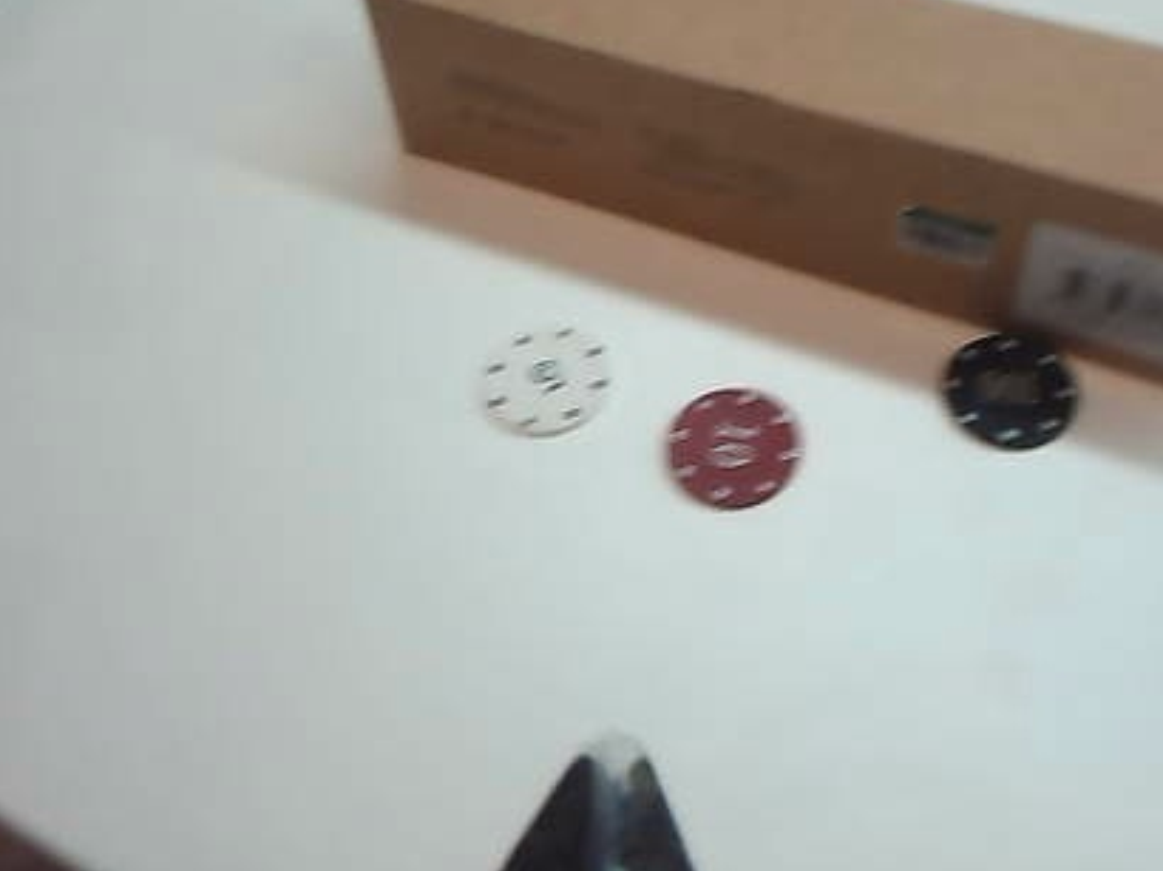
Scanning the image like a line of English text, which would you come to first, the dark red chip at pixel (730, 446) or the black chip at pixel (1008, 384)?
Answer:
the dark red chip
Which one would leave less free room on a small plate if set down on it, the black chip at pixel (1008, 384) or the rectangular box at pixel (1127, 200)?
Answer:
the rectangular box
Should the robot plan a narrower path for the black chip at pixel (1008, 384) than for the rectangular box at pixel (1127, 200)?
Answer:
yes
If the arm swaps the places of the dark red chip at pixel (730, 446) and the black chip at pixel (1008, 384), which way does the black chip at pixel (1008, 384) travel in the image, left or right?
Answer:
left
